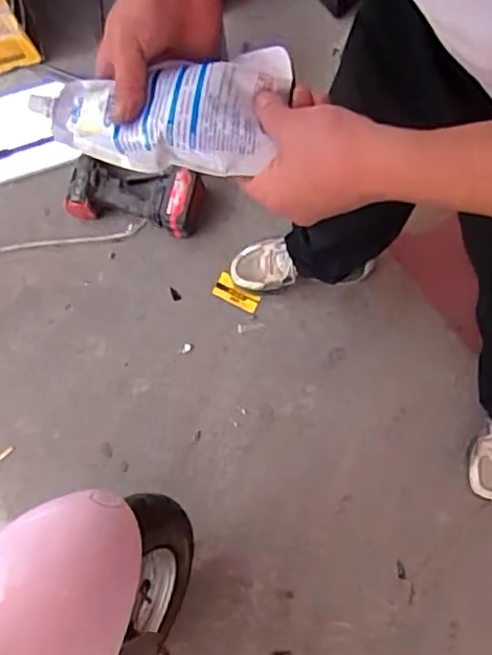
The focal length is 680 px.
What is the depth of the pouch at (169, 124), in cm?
48.9
